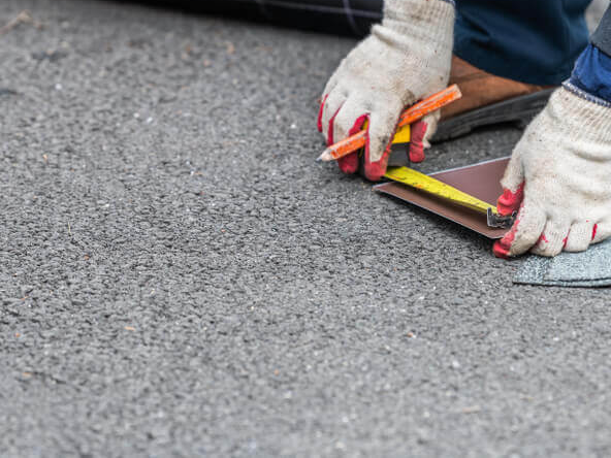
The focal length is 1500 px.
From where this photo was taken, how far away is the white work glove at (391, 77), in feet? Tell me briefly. Approximately 4.8 ft.
